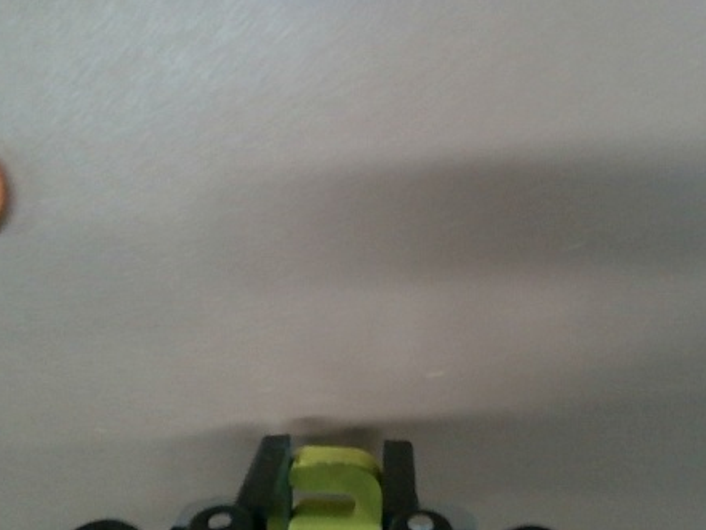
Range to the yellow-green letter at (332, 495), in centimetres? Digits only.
16.3

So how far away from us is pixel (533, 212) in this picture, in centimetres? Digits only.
15.5

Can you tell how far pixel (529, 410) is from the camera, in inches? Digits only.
6.6

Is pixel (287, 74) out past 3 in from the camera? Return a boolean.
true

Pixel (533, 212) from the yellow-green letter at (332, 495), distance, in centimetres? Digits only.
9.0

